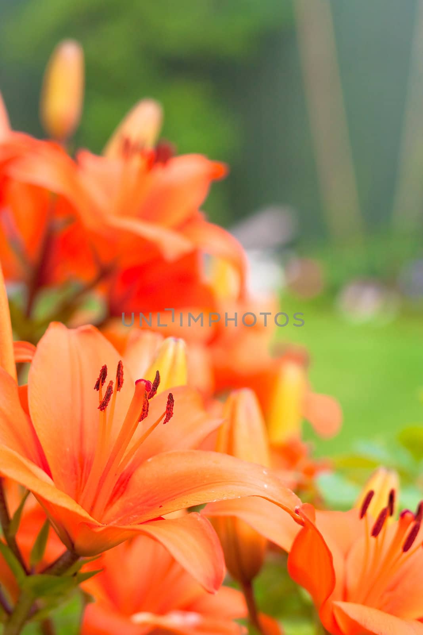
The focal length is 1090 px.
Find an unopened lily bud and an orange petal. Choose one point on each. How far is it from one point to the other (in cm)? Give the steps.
Unopened lily bud: pixel (251, 449), depth ≈ 46.8 cm
Orange petal: pixel (193, 485), depth ≈ 40.0 cm
Offset in the image plane ≈ 2.4 cm
Depth offset = 46.8 - 40.0 = 6.8 cm
Straight-line distance = √(offset in the image plane² + depth offset²) = √(2.4² + 6.8²) = 7.2 cm
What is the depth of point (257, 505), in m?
0.44
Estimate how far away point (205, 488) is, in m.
0.40
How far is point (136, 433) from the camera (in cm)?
44.5
